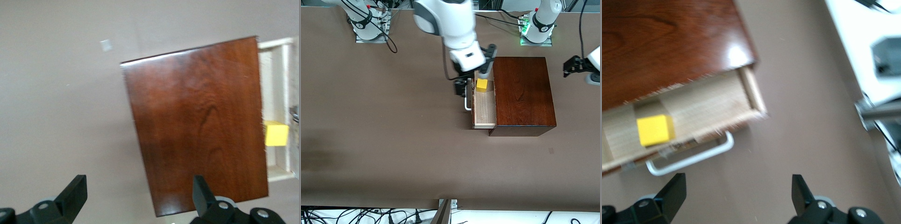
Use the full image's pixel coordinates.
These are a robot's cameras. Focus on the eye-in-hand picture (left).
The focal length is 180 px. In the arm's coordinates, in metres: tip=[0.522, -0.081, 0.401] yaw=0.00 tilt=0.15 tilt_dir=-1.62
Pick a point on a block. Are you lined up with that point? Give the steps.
Block: at (275, 133)
Going straight down, the gripper lands at: (146, 122)
Gap right in the picture ~ 0.295 m
Gap up in the picture ~ -0.047 m
Picture right, in the arm's axes = (cos(yaw), sin(yaw)) = (cos(0.00), sin(0.00)) = (1.000, 0.000)
Picture up, in the arm's axes = (-sin(yaw), cos(yaw)) = (0.000, 1.000)
Move = gap right * picture right + gap up * picture up = 0.295 * (1.000, 0.000) + (-0.047) * (0.000, 1.000) = (0.295, -0.047) m
Target = tip + move = (0.522, -0.081) + (0.295, -0.047) = (0.817, -0.128) m
Length of the move = sqrt(0.295**2 + (-0.047)**2) = 0.299 m
Lined up (within 0.02 m)? 0.299 >= 0.02, so no
